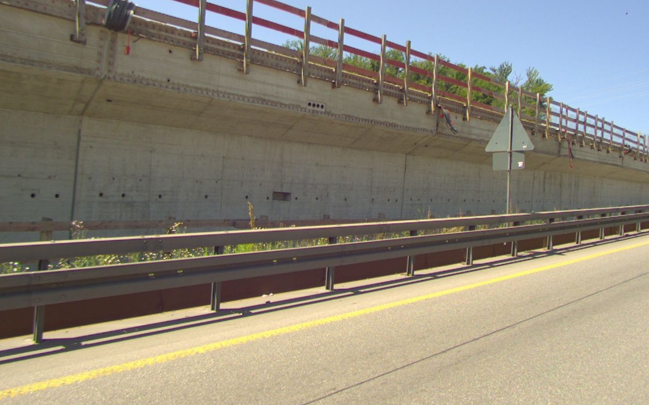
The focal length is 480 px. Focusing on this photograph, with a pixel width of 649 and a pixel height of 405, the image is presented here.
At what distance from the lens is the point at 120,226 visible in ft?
26.0

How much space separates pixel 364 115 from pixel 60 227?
786 centimetres

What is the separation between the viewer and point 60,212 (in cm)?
861

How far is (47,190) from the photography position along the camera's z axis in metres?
8.41

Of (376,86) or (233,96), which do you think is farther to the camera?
(376,86)

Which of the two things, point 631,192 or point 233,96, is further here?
point 631,192

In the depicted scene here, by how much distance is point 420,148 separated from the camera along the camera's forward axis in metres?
15.7

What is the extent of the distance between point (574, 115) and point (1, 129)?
73.7ft

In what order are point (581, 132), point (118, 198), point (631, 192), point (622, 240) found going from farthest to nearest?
point (631, 192)
point (581, 132)
point (622, 240)
point (118, 198)

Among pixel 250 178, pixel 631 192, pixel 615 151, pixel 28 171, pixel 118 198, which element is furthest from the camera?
pixel 631 192

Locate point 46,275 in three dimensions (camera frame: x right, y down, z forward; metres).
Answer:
(-4.22, 1.06, 7.09)

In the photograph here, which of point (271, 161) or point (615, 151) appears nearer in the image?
point (271, 161)

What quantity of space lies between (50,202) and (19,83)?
213 centimetres

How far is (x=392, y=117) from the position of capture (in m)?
13.4

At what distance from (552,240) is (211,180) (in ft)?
29.0

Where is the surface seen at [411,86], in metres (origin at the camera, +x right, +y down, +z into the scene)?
(2.50, -3.22, 13.95)

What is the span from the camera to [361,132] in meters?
13.1

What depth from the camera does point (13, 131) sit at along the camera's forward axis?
7.99m

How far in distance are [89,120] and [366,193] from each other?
8075mm

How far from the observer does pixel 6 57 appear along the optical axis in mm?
6997

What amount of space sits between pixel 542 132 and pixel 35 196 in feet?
61.7

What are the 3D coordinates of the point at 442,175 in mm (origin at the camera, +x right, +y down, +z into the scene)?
(4146, -926, 17223)

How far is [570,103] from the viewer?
72.3 ft
